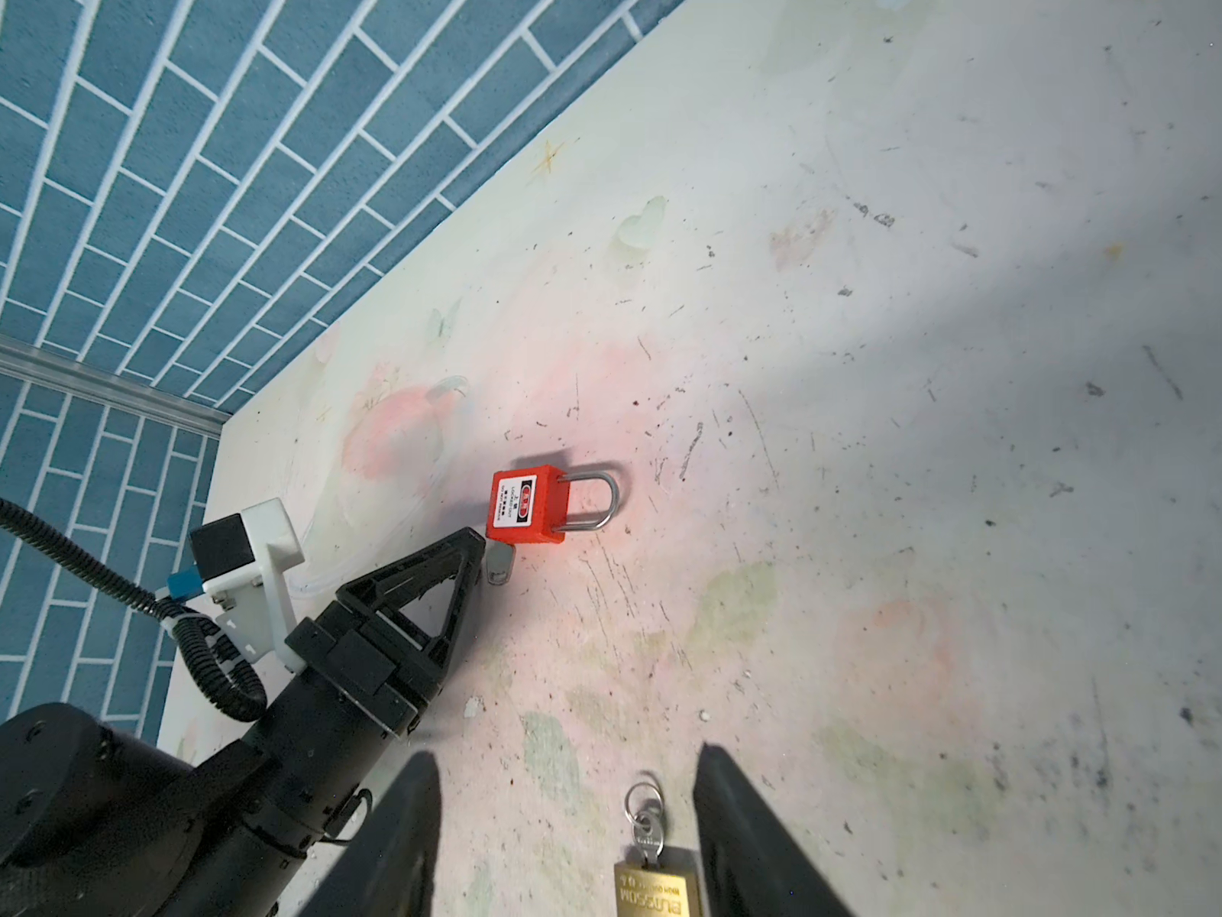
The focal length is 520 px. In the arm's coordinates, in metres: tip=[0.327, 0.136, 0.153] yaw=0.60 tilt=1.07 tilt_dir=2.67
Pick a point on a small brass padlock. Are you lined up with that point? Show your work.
Small brass padlock: at (656, 889)
Where the gripper would land, going straight down: (801, 746)
Error right in the image ≈ -0.061 m
Error up in the image ≈ -0.048 m
Image right, in the arm's axes = (cos(yaw), sin(yaw)) = (cos(0.60), sin(0.60)) = (0.825, 0.565)
Image up, in the arm's axes = (-sin(yaw), cos(yaw)) = (-0.565, 0.825)
Move = error right × image right + error up × image up = -0.061 × (0.825, 0.565) + (-0.048) × (-0.565, 0.825) = (-0.023, -0.074) m
New position = tip + move = (0.327, 0.136) + (-0.023, -0.074) = (0.304, 0.062) m
Distance to move = √((-0.023)² + (-0.074)²) = 0.077 m
Lined up (within 0.02 m)? 0.077 ≥ 0.02, so no
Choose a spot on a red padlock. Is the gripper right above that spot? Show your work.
Red padlock: at (528, 491)
Where the gripper would land, going straight down: (801, 746)
Error right in the image ≈ -0.116 m
Error up in the image ≈ 0.118 m
Image right, in the arm's axes = (cos(yaw), sin(yaw)) = (cos(0.60), sin(0.60)) = (0.825, 0.565)
Image up, in the arm's axes = (-sin(yaw), cos(yaw)) = (-0.565, 0.825)
Move = error right × image right + error up × image up = -0.116 × (0.825, 0.565) + 0.118 × (-0.565, 0.825) = (-0.162, 0.032) m
New position = tip + move = (0.327, 0.136) + (-0.162, 0.032) = (0.165, 0.168) m
Distance to move = √((-0.162)² + 0.032²) = 0.165 m
Lined up (within 0.02 m)? 0.165 ≥ 0.02, so no
